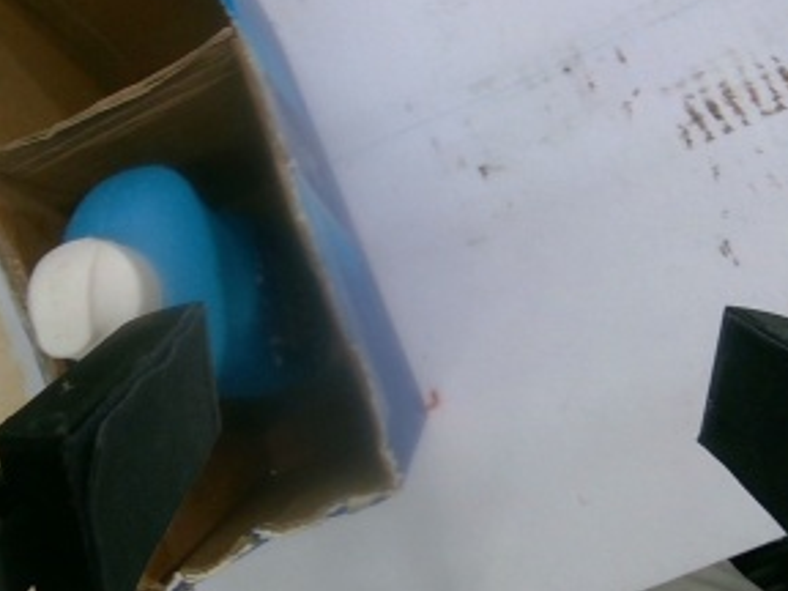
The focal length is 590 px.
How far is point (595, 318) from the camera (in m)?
0.337
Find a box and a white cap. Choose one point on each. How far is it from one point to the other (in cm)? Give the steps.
Box: pixel (351, 324), depth ≈ 18.5 cm
White cap: pixel (157, 294), depth ≈ 17.0 cm
Gap across the image ≈ 5.5 cm
Depth gap = 18.5 - 17.0 = 1.5 cm
Total distance = √(gap across the image² + depth gap²) = √(5.5² + 1.5²) = 5.7 cm
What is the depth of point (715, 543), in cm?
32.9
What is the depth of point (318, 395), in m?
0.330
